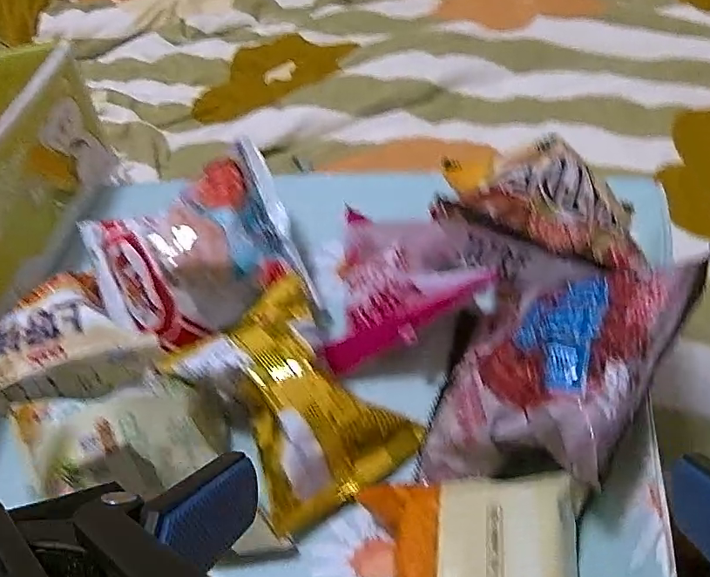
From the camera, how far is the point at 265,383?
0.282 metres

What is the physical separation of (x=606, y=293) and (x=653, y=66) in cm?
67.0

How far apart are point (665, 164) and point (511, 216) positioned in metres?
0.461

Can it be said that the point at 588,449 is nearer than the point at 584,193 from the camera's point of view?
Yes

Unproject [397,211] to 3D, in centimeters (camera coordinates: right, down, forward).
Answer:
(2.7, -5.0, 41.9)

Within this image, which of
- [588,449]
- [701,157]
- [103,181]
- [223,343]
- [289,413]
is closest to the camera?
[588,449]

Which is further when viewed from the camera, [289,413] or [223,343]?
[223,343]

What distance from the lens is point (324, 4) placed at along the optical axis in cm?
106.6

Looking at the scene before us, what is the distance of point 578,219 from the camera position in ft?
0.957

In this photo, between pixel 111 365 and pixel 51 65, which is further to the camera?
pixel 51 65

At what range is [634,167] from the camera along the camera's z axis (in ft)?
2.158

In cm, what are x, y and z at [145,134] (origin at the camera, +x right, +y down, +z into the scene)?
(-30.1, -21.6, 87.2)

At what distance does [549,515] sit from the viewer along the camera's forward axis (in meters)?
0.219

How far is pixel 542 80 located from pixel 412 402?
0.621 meters

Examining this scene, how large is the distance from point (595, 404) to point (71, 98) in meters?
0.421

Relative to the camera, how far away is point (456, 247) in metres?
0.306

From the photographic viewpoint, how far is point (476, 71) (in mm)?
828

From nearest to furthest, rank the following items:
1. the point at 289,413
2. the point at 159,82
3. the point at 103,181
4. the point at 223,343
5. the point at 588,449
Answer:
the point at 588,449 < the point at 289,413 < the point at 223,343 < the point at 103,181 < the point at 159,82

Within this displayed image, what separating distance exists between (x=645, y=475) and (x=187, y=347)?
220 millimetres

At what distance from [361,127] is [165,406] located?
579 millimetres

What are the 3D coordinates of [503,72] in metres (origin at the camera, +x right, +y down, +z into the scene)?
(0.193, -0.293, 0.826)

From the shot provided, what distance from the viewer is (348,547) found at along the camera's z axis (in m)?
0.278

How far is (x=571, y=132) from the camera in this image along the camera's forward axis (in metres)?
0.718
